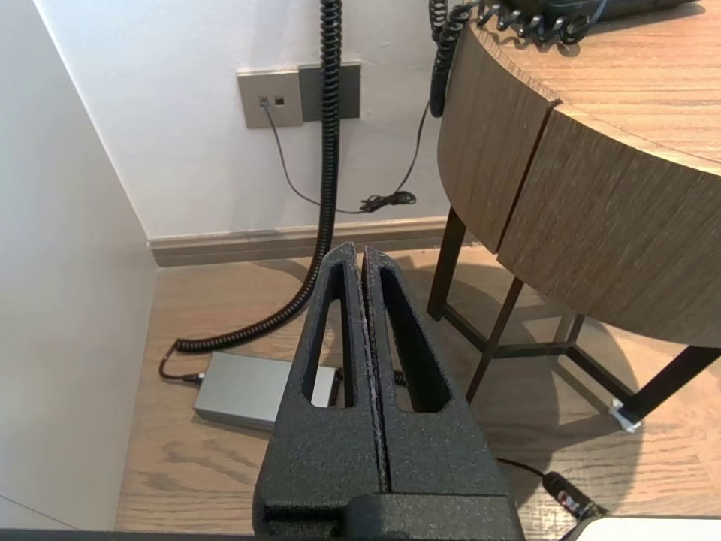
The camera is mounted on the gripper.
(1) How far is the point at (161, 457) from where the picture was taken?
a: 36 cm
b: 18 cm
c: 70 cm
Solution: c
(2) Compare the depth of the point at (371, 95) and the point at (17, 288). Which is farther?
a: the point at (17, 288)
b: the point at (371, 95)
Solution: b
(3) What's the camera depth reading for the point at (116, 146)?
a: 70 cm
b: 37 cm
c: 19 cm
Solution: a
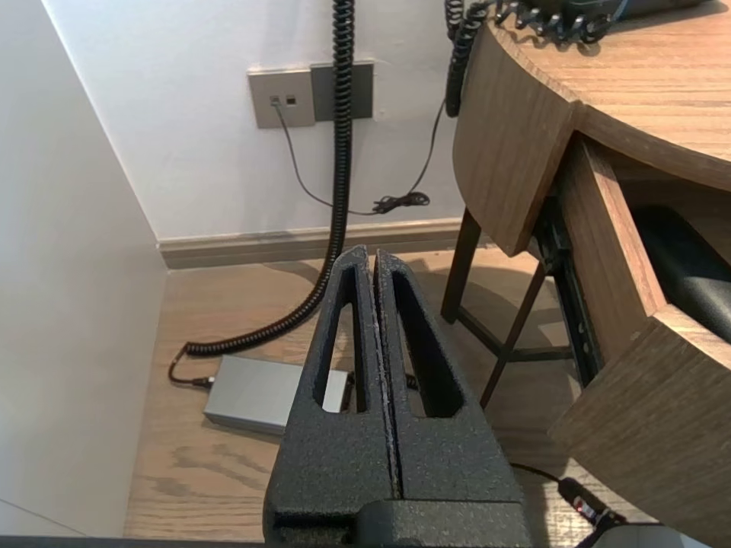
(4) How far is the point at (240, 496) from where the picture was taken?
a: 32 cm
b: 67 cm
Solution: b
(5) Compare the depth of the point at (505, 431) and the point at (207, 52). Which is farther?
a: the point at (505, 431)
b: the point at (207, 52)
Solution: a
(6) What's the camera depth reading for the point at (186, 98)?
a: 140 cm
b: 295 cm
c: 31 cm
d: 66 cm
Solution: d
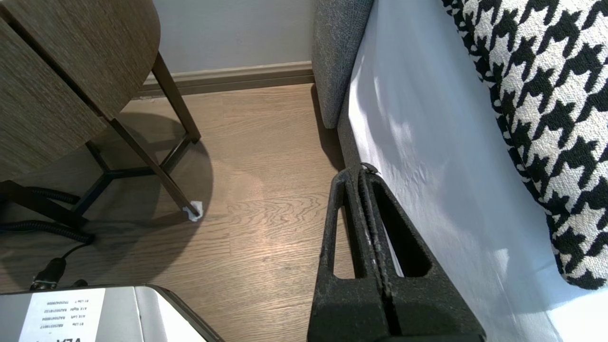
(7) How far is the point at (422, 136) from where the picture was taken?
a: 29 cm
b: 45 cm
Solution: a
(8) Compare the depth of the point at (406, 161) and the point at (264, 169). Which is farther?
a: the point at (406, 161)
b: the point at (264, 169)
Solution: b
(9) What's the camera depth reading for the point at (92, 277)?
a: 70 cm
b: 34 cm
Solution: a
